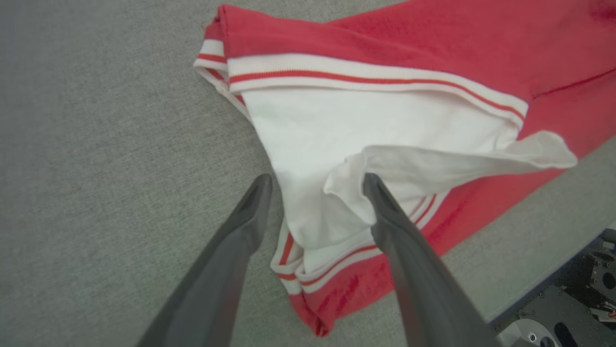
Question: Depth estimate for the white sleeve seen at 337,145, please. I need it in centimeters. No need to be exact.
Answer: About 12 cm.

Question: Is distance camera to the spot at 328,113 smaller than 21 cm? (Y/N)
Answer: Y.

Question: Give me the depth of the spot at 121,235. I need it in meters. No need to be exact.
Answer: About 0.12 m.

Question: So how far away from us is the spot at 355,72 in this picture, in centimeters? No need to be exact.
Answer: About 13 cm.

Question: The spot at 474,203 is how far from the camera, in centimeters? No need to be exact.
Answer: About 15 cm.

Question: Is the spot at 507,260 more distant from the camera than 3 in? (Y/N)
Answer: Y.

